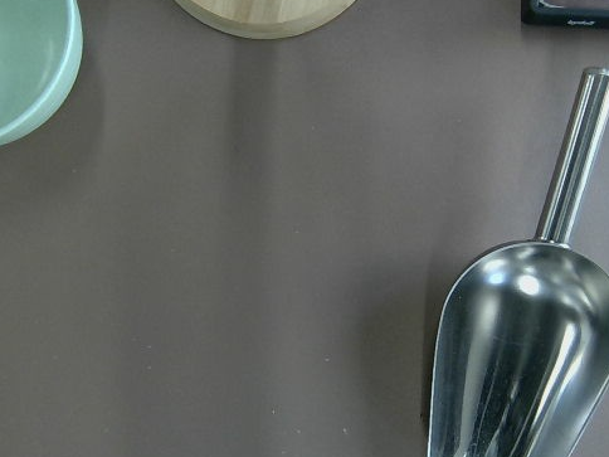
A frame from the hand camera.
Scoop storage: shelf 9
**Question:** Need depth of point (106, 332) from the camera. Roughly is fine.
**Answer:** 35cm

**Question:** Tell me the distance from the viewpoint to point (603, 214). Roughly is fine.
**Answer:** 35cm

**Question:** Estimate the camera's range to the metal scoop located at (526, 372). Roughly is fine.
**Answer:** 32cm

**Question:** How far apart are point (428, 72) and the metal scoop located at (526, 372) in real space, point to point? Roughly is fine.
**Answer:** 19cm

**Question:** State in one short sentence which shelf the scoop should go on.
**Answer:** The scoop should go on shelf 9.

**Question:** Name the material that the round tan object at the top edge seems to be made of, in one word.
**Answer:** Wood

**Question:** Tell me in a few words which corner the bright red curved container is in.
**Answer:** Top left, but it's pale green, not red.

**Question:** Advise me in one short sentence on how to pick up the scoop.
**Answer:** Grip it firmly around its narrow handle and keep it level if it's holding anything.

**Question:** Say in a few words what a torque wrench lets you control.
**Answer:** How tightly a fastener is turned

